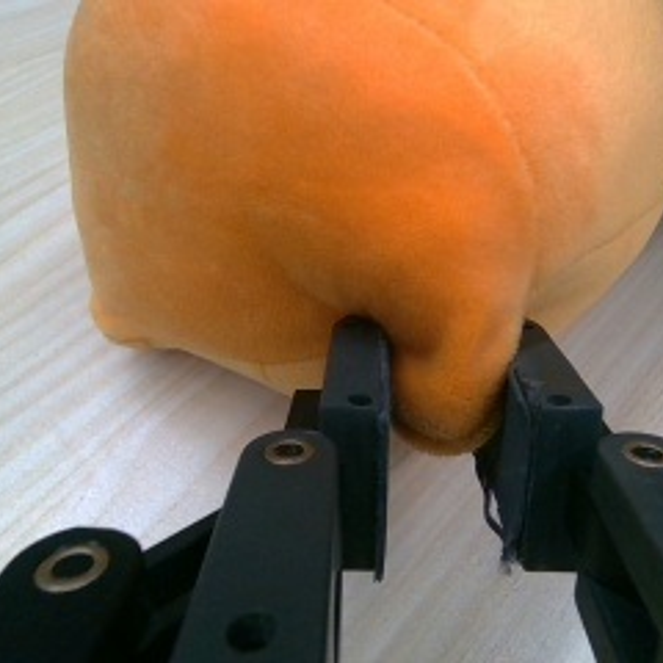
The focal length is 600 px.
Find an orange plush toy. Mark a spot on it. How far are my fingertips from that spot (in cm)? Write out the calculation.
Where the fingertips would meet: pixel (432, 371), depth ~ 11.4 cm
Orange plush toy: pixel (396, 161), depth ~ 7.6 cm
Forward = object depth - fingertip depth = 7.6 - 11.4 = -3.8 cm
Right of the fingertips ~ -0.8 cm
Down from the fingertips ~ -2.9 cm
Straight-line distance = sqrt(forward**2 + right**2 + down**2) = sqrt((-3.8)**2 + (-0.8)**2 + (-2.9)**2) = 4.8 cm
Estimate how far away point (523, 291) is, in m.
0.080
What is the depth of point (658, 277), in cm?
18.2
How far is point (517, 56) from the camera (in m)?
0.078
